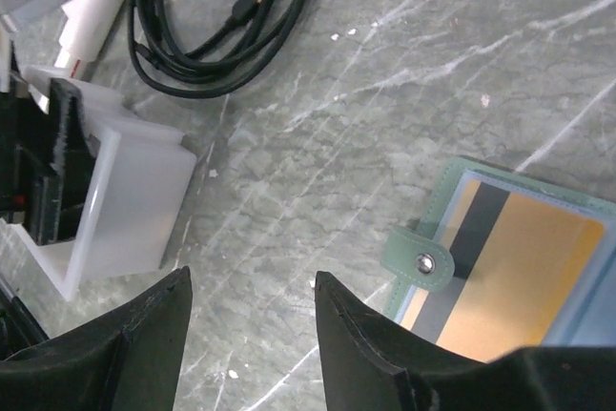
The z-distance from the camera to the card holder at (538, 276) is 171 millimetres.
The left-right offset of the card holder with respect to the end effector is 119 millimetres to the right.
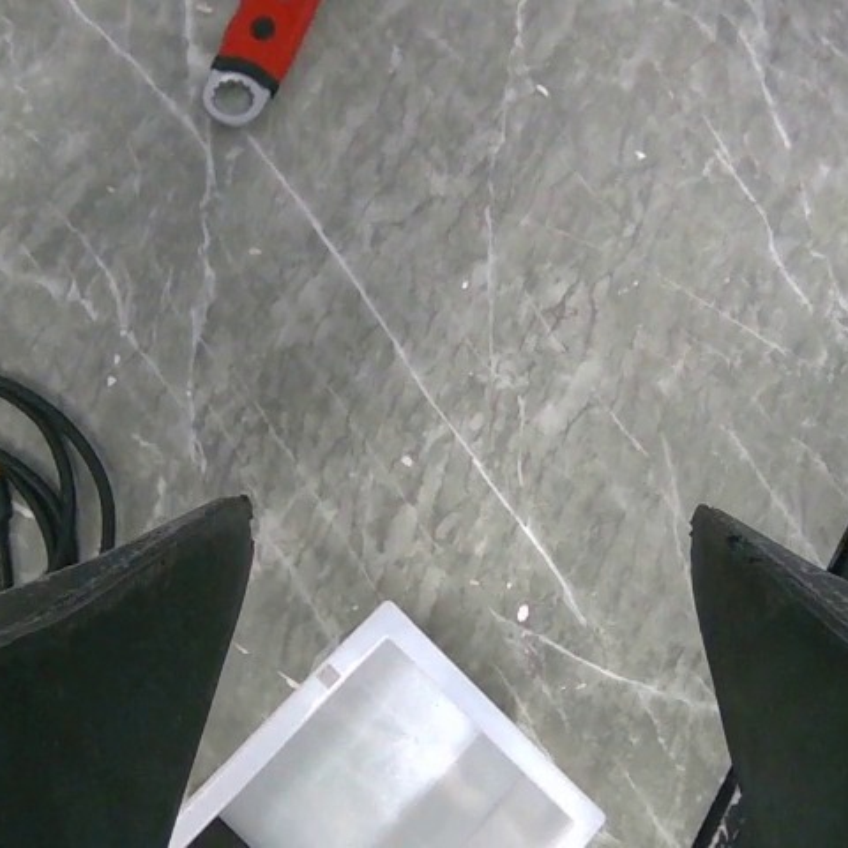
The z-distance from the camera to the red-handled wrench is 390 millimetres.
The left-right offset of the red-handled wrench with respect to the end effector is 123 millimetres to the left.
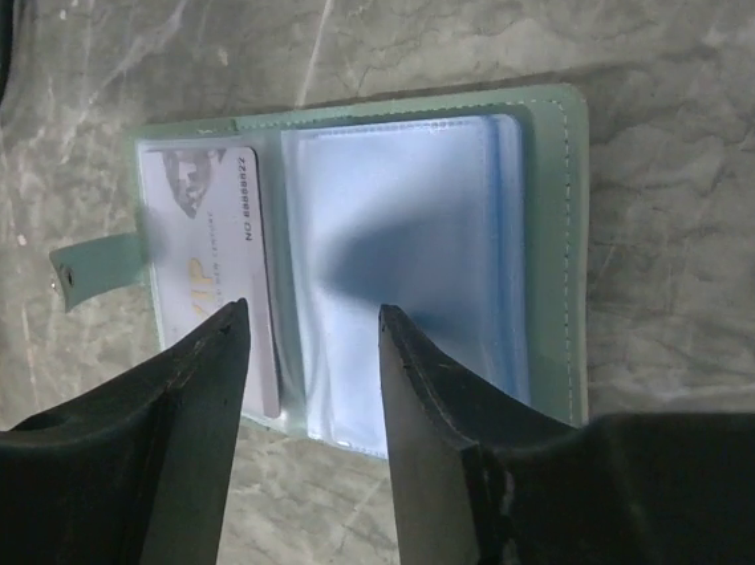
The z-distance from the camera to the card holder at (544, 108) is 116 millimetres.
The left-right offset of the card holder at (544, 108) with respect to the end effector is 48 millimetres to the right.
